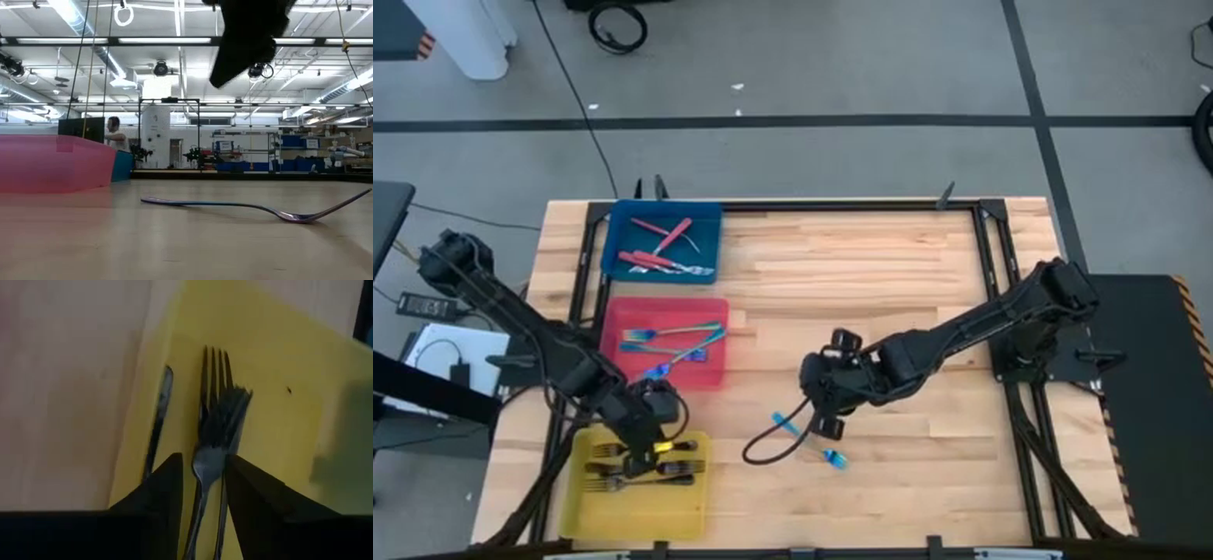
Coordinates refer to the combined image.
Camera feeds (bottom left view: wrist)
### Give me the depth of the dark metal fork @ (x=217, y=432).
The depth is 0.178 m.

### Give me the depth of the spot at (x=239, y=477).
The depth is 0.084 m.

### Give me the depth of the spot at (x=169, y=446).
The depth is 0.176 m.

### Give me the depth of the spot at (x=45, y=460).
The depth is 0.148 m.

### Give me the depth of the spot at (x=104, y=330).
The depth is 0.155 m.

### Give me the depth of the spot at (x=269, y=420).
The depth is 0.211 m.

